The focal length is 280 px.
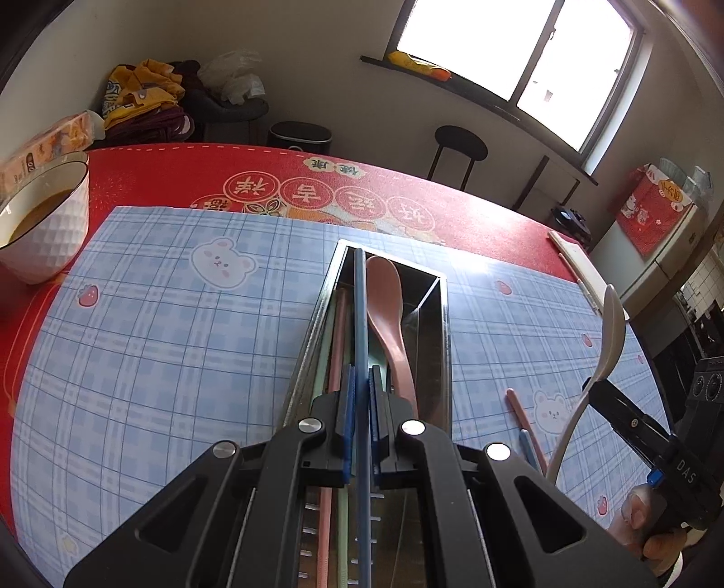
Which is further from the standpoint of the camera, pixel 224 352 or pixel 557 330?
pixel 557 330

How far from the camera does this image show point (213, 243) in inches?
9.25

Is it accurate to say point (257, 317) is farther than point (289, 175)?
No

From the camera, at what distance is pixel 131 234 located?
21.0 cm

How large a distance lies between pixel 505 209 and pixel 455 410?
490 millimetres

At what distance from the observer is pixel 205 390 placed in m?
0.155

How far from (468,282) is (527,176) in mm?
1332

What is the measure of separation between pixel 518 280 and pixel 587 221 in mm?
1811

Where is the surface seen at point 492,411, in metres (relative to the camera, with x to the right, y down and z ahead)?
(0.112, 0.094, 0.204)

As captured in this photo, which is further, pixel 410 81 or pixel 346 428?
pixel 410 81

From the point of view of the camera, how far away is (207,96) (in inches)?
22.08

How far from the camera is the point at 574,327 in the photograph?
1.077 ft

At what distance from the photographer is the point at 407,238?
0.327 metres

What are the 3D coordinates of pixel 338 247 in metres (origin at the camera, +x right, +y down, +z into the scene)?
(-0.017, -0.042, 0.216)

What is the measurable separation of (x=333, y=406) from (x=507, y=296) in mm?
300

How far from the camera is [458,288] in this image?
0.293m

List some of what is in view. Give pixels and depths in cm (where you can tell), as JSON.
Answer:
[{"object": "pink chopstick", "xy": [520, 414], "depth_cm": 20.4}, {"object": "open metal utensil box", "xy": [326, 294], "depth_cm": 18.3}, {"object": "pink spoon", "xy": [384, 298], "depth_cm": 20.8}, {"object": "tissue pack", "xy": [50, 140]}, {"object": "long blue chopstick", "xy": [359, 307]}, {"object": "white bowl", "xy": [45, 226]}]

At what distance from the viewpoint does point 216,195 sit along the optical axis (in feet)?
0.929
